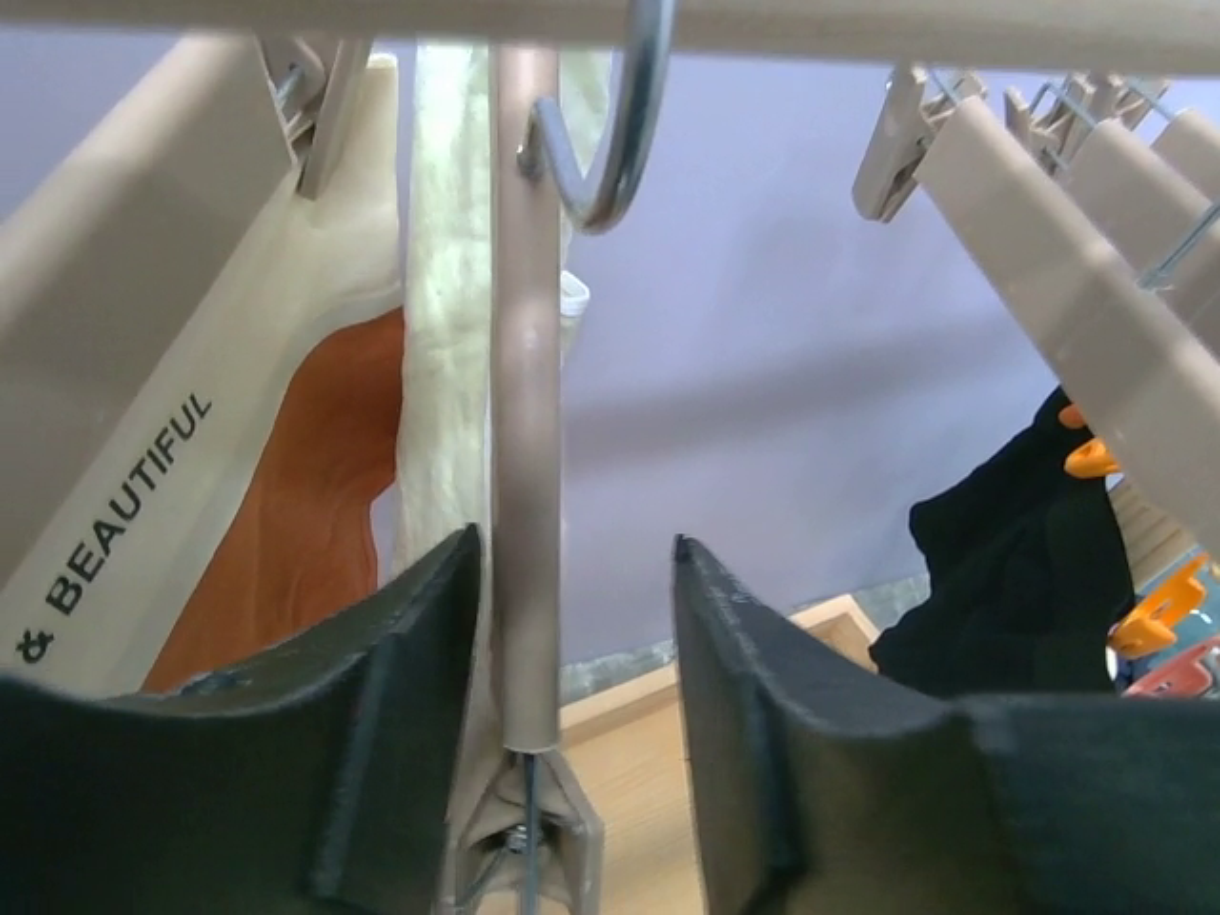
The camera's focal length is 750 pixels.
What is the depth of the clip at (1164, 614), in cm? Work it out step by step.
Physical span ≈ 4.6 cm
Edge pixels: (1122, 654), (1199, 583)
Span in the image = √((1199 - 1122)² + (654 - 583)²) = 105 px
Depth = focal length · physical span / span in the image = 750 · 4.6 / 105 = 32.9 cm
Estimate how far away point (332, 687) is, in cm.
7.3
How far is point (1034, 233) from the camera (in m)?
0.203
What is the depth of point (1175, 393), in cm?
16.3
